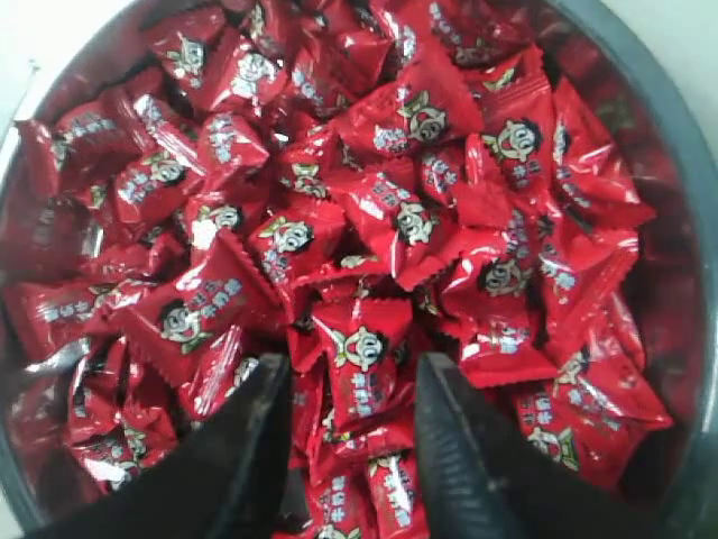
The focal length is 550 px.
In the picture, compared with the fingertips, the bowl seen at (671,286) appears higher.
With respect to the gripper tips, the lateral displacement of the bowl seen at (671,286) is 81 millimetres to the right.
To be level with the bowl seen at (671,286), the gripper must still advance 27 millimetres.
